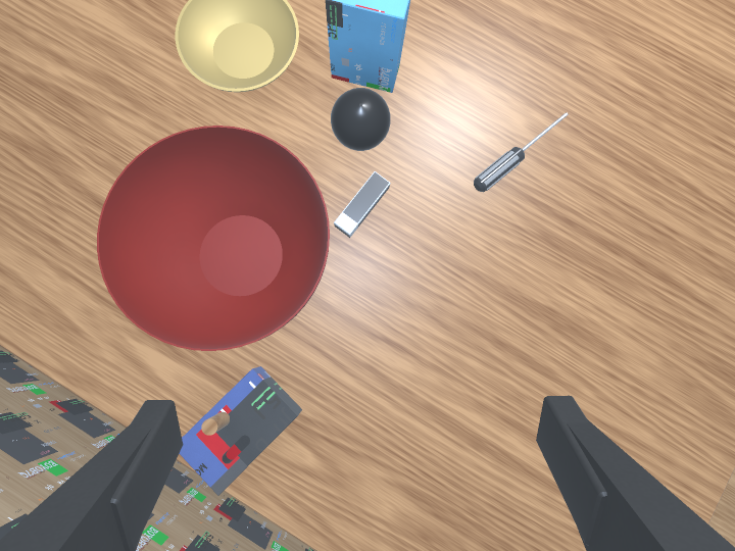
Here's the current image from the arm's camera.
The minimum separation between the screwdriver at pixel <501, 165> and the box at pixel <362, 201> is 8.2 cm.
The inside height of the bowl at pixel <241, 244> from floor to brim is 8.8 cm.
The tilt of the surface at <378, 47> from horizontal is 90°.
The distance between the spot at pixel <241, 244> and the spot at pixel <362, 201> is 12.3 cm.
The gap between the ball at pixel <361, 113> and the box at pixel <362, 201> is 2.1 cm.
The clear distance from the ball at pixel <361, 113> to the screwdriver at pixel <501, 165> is 9.6 cm.
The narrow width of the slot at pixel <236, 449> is 0.9 cm.
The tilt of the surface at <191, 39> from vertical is 45°.
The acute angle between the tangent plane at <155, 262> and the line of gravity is 35°.
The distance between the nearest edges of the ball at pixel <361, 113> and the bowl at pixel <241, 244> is 6.4 cm.
